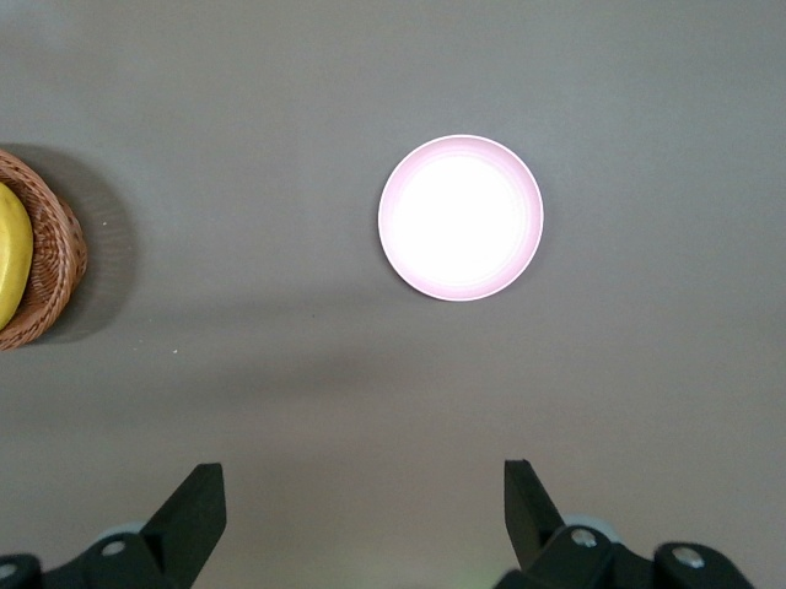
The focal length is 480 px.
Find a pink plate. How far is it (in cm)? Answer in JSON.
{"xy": [462, 205], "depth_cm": 57.5}
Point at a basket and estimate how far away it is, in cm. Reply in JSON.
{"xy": [58, 266], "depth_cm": 58.4}
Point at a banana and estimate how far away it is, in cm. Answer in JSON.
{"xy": [15, 221], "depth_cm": 54.9}
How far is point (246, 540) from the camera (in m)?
0.663
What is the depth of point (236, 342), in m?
0.618
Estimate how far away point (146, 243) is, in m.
0.600
